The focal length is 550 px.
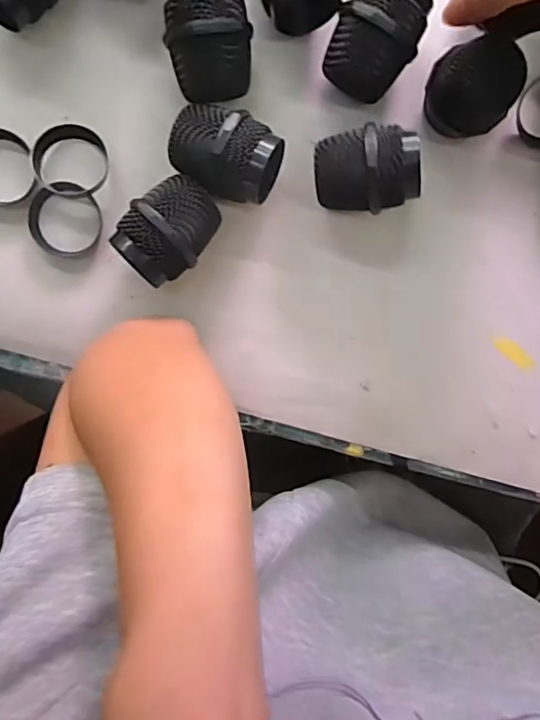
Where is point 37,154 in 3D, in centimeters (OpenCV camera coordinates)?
(-13.7, -12.1, 32.4)

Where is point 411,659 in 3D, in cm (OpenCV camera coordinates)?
(8.8, 18.6, 34.4)

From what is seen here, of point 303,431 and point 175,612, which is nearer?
point 175,612

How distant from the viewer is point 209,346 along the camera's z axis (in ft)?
1.185

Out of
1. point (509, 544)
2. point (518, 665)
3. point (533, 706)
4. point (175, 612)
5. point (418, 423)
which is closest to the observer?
point (175, 612)

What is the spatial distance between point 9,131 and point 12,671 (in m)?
0.286

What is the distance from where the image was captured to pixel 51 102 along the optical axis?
13.19 inches

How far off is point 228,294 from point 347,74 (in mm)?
145

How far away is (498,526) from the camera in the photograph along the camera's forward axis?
550 mm

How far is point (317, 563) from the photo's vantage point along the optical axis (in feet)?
1.304

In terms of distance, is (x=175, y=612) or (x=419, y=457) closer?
(x=175, y=612)

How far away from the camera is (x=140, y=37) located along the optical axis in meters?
0.336

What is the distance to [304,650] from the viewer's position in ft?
1.136

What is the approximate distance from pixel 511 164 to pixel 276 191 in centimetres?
14.9

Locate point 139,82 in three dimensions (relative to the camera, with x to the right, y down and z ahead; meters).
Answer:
(-0.080, -0.172, 0.341)

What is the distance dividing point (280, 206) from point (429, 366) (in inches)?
5.51

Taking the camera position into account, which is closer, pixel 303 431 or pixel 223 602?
pixel 223 602

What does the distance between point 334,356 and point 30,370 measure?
201 millimetres

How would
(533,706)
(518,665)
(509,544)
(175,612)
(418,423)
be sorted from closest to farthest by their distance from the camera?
(175,612) → (533,706) → (518,665) → (418,423) → (509,544)

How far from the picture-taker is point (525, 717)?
27.1cm

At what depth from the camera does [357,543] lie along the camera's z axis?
42.8cm

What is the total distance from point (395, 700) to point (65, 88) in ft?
1.359

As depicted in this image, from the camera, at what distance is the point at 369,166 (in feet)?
0.987
